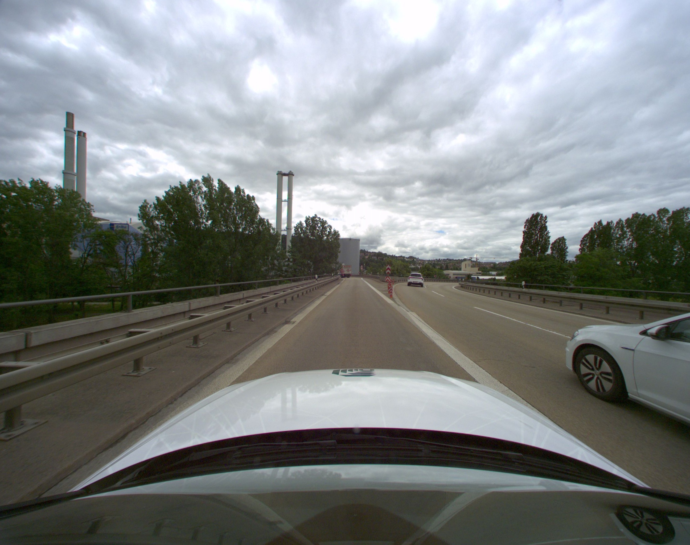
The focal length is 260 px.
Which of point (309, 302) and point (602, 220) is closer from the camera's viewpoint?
point (309, 302)

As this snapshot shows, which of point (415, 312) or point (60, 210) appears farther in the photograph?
point (60, 210)

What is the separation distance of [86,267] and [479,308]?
2278 inches

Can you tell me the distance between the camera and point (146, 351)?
3352 millimetres

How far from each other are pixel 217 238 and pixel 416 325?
40671 millimetres

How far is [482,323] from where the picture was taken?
7842 millimetres

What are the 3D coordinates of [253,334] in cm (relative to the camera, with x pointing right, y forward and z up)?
(-226, 604, -146)

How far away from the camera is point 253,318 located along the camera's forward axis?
7.69 m

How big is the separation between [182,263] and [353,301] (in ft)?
126

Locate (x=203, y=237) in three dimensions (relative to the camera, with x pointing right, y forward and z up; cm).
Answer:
(-2652, 4685, 601)

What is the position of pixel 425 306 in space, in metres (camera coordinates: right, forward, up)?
(3.33, 11.40, -1.57)

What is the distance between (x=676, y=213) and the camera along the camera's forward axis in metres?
60.7

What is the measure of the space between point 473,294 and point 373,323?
17.5 meters

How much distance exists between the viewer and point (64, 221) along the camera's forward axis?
138ft

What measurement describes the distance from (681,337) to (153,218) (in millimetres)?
51317

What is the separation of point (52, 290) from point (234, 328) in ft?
193

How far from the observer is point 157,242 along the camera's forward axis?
43.3 meters

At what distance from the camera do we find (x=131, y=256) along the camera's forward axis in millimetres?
42936

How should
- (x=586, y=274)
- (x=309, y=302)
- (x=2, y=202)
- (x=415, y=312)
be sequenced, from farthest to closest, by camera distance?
1. (x=586, y=274)
2. (x=2, y=202)
3. (x=309, y=302)
4. (x=415, y=312)

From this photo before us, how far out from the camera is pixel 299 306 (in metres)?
10.9

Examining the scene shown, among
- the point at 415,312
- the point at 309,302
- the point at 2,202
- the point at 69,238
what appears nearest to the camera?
the point at 415,312

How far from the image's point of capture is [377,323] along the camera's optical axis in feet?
24.9
